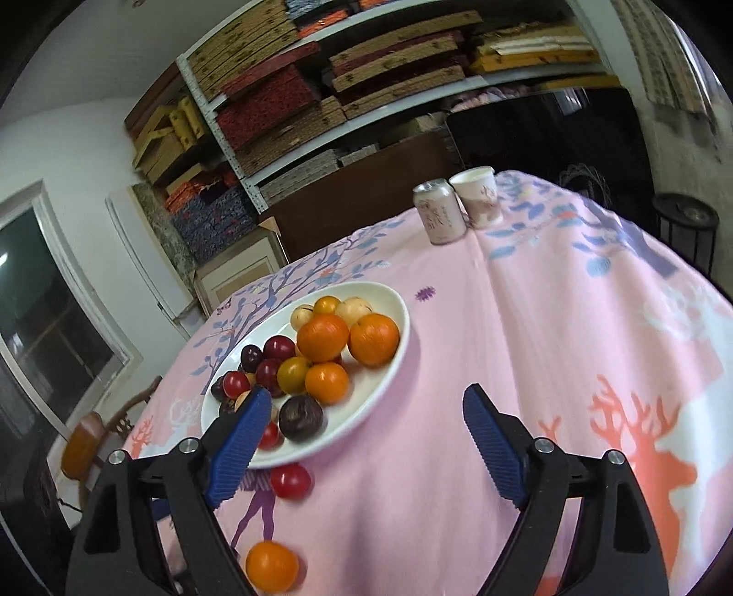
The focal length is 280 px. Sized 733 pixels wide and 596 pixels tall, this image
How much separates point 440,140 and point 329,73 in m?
0.667

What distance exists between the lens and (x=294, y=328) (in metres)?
0.356

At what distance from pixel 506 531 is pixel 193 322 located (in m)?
1.699

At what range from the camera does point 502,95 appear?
2.722ft

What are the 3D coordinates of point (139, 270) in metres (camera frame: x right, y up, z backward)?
(-1.210, 0.223, -1.116)

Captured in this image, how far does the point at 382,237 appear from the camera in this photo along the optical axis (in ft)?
1.773

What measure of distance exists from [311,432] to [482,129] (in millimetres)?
1089

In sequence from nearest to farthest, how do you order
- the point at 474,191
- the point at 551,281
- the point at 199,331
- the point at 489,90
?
the point at 551,281, the point at 474,191, the point at 199,331, the point at 489,90

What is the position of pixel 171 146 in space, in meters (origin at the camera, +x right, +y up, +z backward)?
(-1.072, 0.905, -1.052)

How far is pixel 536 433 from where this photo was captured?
0.139 m

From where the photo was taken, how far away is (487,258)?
0.324 meters

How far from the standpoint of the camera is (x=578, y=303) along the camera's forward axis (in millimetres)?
190

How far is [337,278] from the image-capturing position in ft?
1.571

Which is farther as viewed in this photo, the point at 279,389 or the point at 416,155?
the point at 416,155

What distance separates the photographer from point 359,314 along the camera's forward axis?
0.300 meters

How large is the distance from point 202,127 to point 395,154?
1017mm

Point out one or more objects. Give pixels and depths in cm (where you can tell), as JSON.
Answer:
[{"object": "drink can", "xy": [439, 212], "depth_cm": 38.4}, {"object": "paper cup", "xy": [479, 197], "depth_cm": 36.6}, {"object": "loose orange", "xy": [271, 565]}, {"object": "white plate", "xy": [385, 303], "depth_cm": 30.0}, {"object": "wooden chair", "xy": [92, 440]}, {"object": "loose red tomato", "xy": [290, 479], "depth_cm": 17.6}]

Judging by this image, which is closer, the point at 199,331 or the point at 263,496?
the point at 263,496
